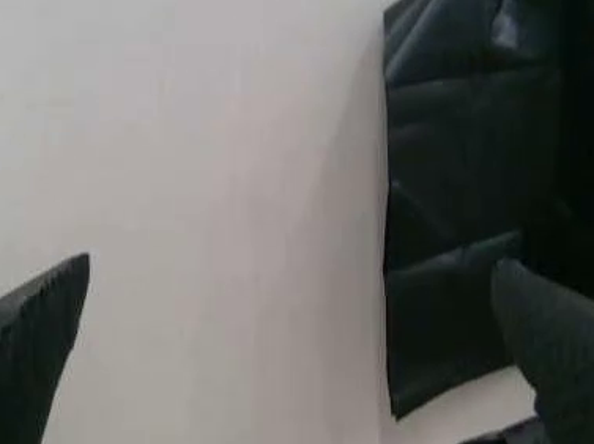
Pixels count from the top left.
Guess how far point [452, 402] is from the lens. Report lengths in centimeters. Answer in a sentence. The depth at point [452, 402] is 57.3 cm.
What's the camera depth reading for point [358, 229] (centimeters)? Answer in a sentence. In this image, the depth of point [358, 229] is roughly 52.8 cm.
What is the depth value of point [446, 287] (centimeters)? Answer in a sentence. Relative to the camera, point [446, 287] sits at a depth of 50.1 cm.
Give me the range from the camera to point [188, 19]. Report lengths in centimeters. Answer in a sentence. Along the camera's viewing axis, point [188, 19] is 48.0 cm out.
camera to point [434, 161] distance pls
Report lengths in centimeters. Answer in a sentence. Point [434, 161] sits 47.0 cm from the camera.
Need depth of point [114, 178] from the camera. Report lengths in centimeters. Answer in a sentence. Point [114, 178] has a depth from the camera of 50.0 cm.
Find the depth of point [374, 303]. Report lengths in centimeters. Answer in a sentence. The depth at point [374, 303] is 54.5 cm.
